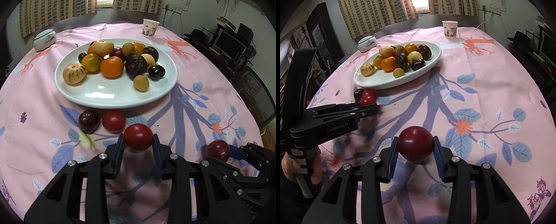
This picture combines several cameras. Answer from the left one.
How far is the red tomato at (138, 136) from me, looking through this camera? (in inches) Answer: 4.1 inches.
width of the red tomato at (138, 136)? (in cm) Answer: 3.1 centimetres.
